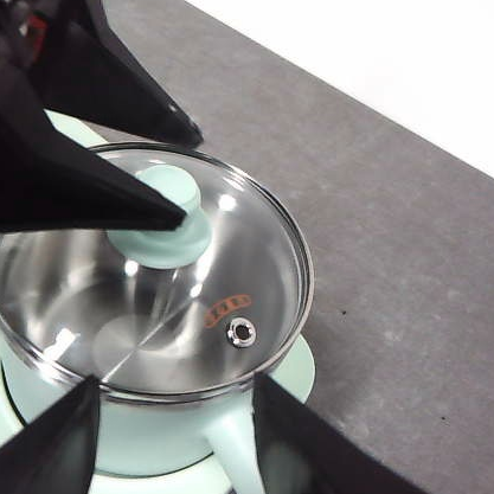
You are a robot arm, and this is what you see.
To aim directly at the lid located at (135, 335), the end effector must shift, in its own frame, down.
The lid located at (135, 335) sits 0.190 m from the gripper's fingertips.
